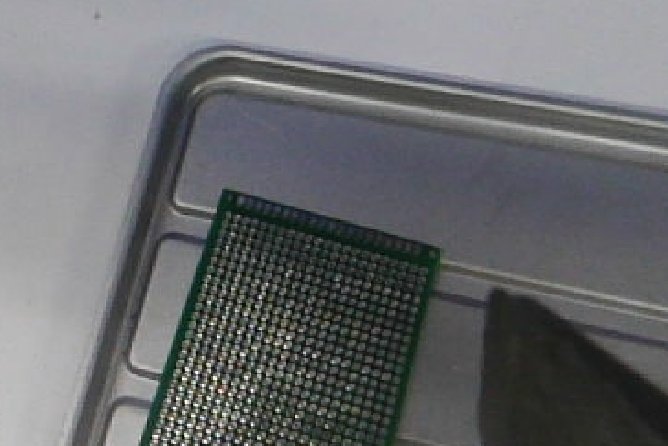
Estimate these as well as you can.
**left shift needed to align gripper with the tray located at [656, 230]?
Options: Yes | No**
No

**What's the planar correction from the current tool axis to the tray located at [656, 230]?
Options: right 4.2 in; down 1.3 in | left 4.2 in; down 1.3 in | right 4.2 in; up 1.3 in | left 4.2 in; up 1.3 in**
right 4.2 in; down 1.3 in

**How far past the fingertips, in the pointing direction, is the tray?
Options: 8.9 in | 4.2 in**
4.2 in

